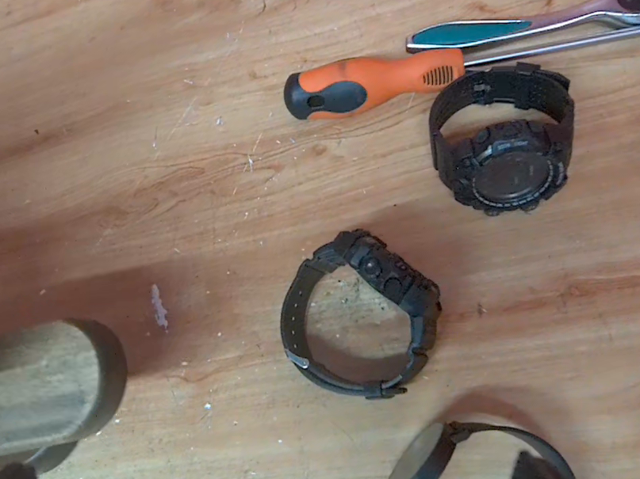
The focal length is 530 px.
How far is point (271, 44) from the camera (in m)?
0.397
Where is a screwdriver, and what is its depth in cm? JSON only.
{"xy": [343, 88], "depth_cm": 32.5}
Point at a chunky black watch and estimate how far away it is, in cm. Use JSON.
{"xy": [354, 249], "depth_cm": 25.6}
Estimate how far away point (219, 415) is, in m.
0.289
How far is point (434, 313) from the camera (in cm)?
25.5
